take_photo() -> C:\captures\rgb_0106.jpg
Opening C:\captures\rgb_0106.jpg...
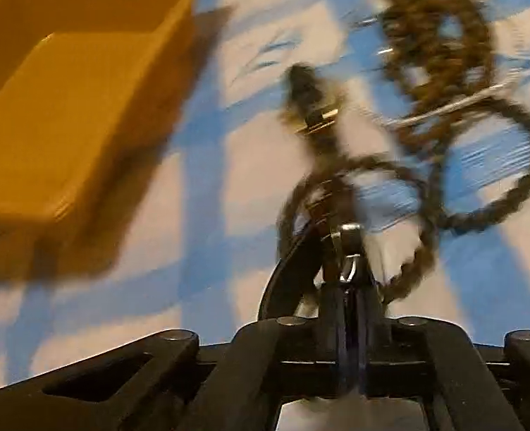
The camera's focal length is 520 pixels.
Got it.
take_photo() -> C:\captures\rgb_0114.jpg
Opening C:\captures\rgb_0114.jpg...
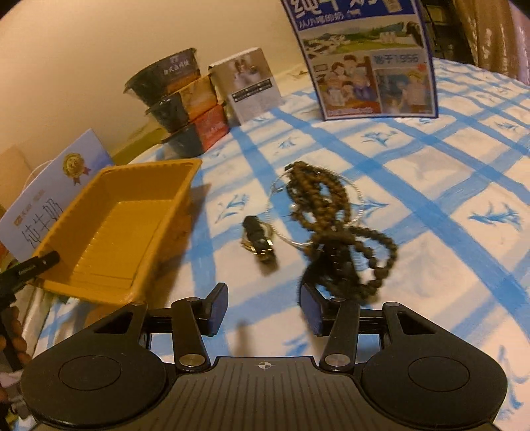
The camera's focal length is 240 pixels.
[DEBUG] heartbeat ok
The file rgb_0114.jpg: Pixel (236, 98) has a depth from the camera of 569 mm.
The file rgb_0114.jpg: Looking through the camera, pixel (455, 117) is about 298 mm away.
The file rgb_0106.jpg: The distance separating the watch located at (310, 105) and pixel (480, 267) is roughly 109 mm.
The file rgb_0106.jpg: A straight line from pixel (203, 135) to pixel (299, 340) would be 242 mm long.
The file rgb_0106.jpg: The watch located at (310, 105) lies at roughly 241 mm from the camera.
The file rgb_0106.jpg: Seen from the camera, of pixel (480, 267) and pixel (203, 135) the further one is pixel (203, 135).
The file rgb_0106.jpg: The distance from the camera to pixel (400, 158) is 238 mm.
